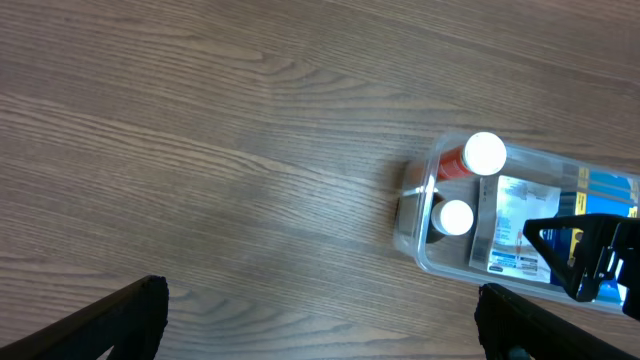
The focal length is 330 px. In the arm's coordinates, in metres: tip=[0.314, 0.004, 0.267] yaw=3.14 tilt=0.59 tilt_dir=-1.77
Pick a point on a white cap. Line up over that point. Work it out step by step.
White cap: pixel (452, 213)
Where the gripper would land: (287, 240)
Error right in the picture ~ 0.134 m
Error up in the picture ~ 0.028 m
Picture right, in the arm's axes = (cos(yaw), sin(yaw)) = (cos(3.14), sin(3.14)) = (-1.000, 0.002)
Picture up, in the arm's axes = (-sin(yaw), cos(yaw)) = (-0.002, -1.000)
Move = error right * picture right + error up * picture up = 0.134 * (-1.000, 0.002) + 0.028 * (-0.002, -1.000) = (-0.134, -0.028) m
New position = tip + move = (0.314, 0.004) + (-0.134, -0.028) = (0.180, -0.024) m
Distance to move = sqrt((-0.134)**2 + (-0.028)**2) = 0.137 m
Already lined up (within 0.02 m)? 0.137 >= 0.02, so no
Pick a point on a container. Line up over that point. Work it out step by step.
Container: pixel (532, 165)
Where the gripper would land: (287, 240)
Error right in the picture ~ 0.247 m
Error up in the picture ~ 0.079 m
Picture right, in the arm's axes = (cos(yaw), sin(yaw)) = (cos(3.14), sin(3.14)) = (-1.000, 0.002)
Picture up, in the arm's axes = (-sin(yaw), cos(yaw)) = (-0.002, -1.000)
Move = error right * picture right + error up * picture up = 0.247 * (-1.000, 0.002) + 0.079 * (-0.002, -1.000) = (-0.247, -0.079) m
New position = tip + move = (0.314, 0.004) + (-0.247, -0.079) = (0.067, -0.075) m
Distance to move = sqrt((-0.247)**2 + (-0.079)**2) = 0.259 m
Already lined up (within 0.02 m)? 0.259 >= 0.02, so no
